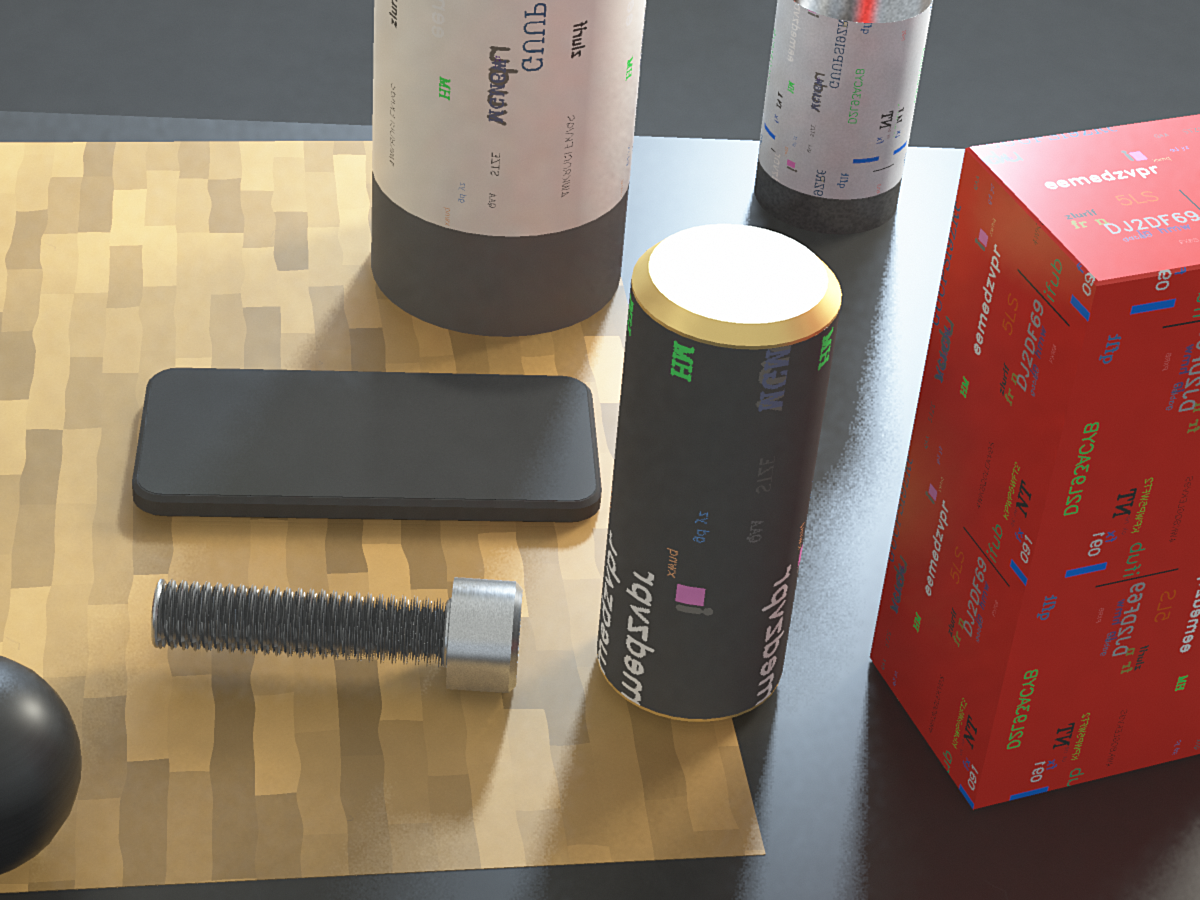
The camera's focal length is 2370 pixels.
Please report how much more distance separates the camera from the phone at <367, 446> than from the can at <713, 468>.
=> Just about 134 mm.
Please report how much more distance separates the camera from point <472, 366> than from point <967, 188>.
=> Just about 201 mm.
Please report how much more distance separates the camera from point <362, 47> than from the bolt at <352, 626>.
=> Just about 2079 mm.
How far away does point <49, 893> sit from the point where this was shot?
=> Point <49, 893> sits about 592 mm away.
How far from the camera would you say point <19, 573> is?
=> Approximately 687 mm.
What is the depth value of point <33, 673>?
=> The depth is 587 mm.
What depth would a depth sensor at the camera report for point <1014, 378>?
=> Roughly 577 mm from the viewpoint.
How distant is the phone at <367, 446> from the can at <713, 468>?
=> It comes to 168 mm.
